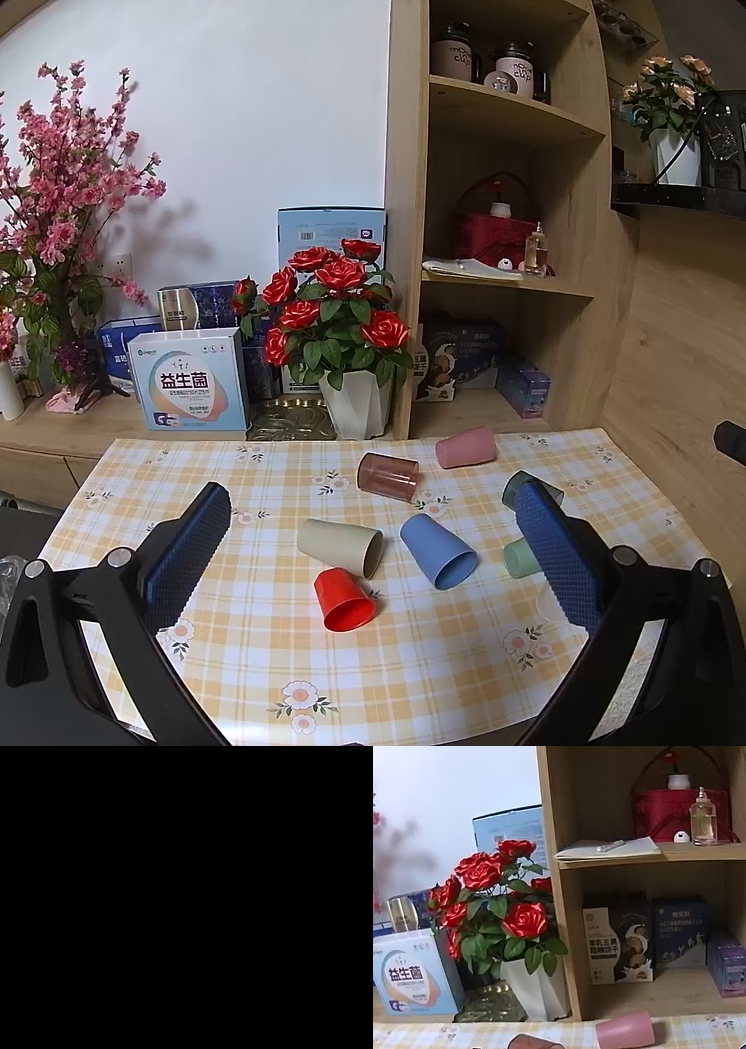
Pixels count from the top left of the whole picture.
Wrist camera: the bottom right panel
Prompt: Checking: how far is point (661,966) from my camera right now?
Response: 932 mm.

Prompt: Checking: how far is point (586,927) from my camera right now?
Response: 877 mm.

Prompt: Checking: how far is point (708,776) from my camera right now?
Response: 810 mm.

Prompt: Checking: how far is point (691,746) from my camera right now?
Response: 775 mm.

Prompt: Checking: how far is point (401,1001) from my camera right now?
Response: 903 mm.

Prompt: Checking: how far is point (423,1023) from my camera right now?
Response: 805 mm.

